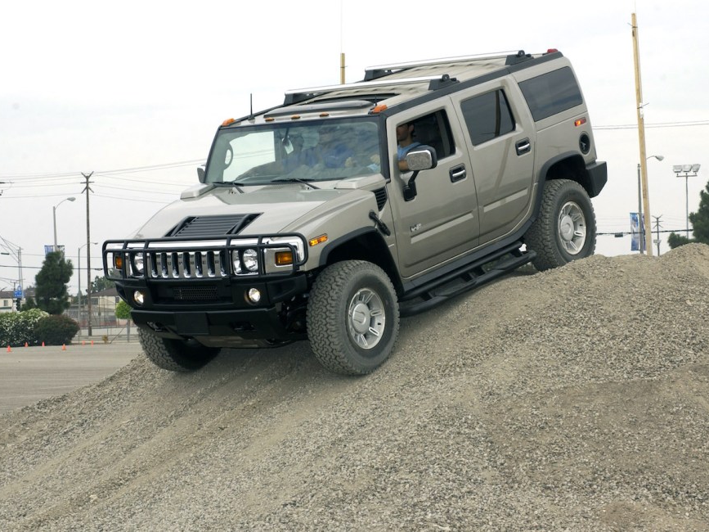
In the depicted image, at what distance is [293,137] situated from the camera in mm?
10082

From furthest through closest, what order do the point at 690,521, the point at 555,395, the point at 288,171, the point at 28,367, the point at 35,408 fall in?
the point at 28,367 → the point at 35,408 → the point at 288,171 → the point at 555,395 → the point at 690,521

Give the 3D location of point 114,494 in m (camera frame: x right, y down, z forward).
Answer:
(-2.05, 1.95, 8.67)

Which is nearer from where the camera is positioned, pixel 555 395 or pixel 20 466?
pixel 555 395

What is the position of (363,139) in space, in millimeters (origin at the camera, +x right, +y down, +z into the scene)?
(86, -1203, 9712)

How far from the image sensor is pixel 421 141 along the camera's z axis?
10.2 m

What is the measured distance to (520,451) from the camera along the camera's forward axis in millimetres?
7783

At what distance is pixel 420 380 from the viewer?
9.05m

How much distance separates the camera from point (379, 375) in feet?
30.2

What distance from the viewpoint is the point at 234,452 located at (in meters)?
8.70

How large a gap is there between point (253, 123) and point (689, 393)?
4935 millimetres

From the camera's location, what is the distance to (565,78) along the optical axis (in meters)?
12.0

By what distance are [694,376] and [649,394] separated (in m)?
0.60

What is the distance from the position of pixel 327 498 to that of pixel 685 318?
4.33 m

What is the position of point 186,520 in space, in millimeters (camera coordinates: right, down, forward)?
(-1272, 1923, 7690)

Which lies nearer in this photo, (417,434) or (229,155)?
(417,434)

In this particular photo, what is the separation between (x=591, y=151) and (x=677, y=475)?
222 inches

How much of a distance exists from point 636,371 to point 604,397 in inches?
24.4

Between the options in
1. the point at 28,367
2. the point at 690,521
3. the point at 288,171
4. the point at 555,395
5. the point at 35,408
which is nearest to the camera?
the point at 690,521

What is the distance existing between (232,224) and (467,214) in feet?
9.18

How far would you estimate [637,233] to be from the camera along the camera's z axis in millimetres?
64380

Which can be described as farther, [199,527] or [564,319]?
[564,319]

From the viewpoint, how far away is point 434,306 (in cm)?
1015
